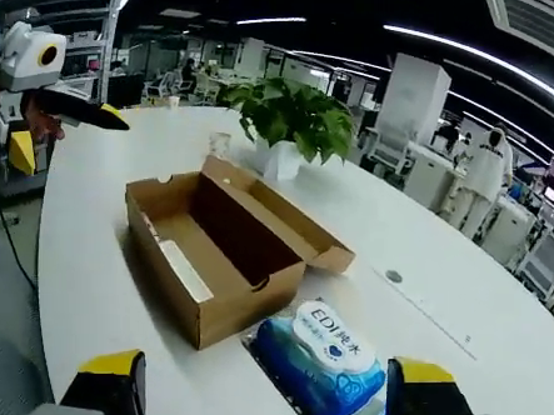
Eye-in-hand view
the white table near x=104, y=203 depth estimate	484mm
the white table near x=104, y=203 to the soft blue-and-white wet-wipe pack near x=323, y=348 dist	512mm
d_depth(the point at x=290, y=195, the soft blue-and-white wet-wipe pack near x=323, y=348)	473mm
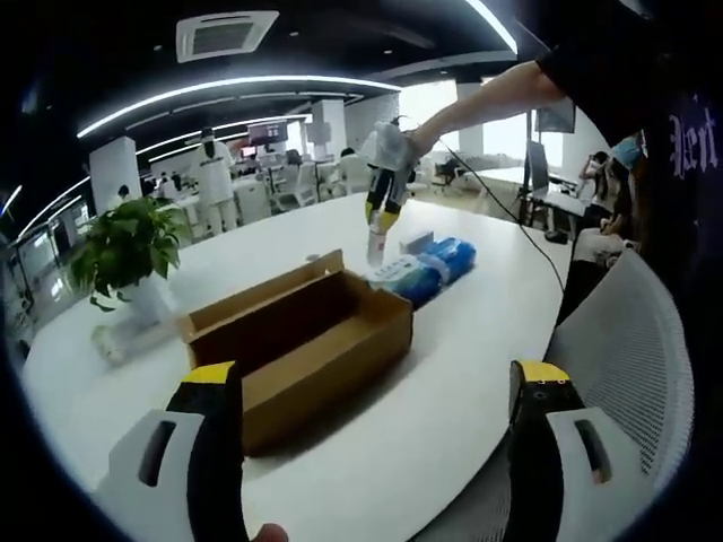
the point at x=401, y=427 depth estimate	237mm
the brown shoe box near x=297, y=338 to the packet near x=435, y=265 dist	297mm
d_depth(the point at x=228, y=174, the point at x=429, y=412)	1983mm
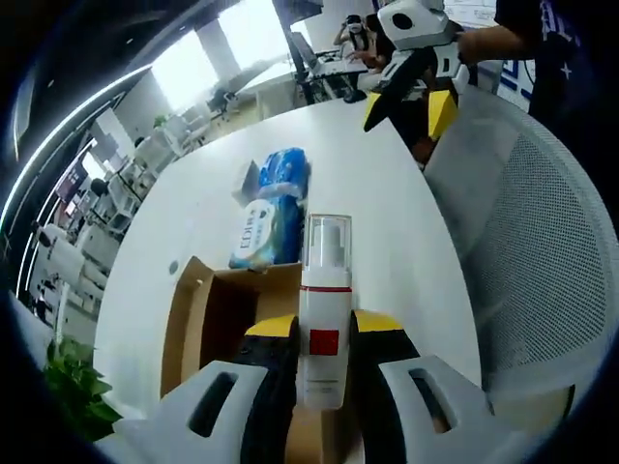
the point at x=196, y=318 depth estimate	224mm
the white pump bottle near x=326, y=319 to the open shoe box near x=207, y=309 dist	202mm
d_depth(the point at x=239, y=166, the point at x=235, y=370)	544mm
